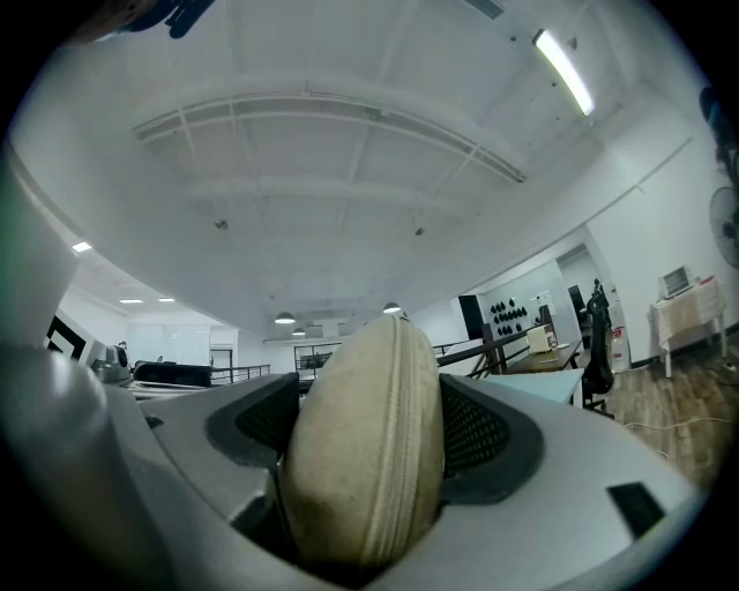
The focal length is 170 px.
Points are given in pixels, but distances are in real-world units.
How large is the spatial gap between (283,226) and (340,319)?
5.076 metres

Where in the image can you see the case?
(367, 451)

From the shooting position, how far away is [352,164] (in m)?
2.205

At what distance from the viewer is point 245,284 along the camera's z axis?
4790 mm

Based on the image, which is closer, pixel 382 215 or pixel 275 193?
pixel 275 193

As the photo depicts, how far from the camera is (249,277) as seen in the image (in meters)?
4.554

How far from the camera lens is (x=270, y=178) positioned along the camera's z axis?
7.024ft

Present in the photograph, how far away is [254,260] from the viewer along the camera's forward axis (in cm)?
392.1

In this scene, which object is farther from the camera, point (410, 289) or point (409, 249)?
point (410, 289)

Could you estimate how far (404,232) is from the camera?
387.9 cm

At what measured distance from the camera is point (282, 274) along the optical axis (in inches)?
184.67

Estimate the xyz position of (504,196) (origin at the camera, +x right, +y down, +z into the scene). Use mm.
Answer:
(2551, -1844, 2611)

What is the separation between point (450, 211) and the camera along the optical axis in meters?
3.184

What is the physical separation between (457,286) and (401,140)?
3368 mm

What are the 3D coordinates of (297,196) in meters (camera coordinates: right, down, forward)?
(-1.232, -1.618, 2.593)

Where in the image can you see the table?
(540, 388)

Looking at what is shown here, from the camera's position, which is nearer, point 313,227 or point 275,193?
point 275,193

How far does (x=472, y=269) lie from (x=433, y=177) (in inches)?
84.89

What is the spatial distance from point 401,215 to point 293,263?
2.964 metres
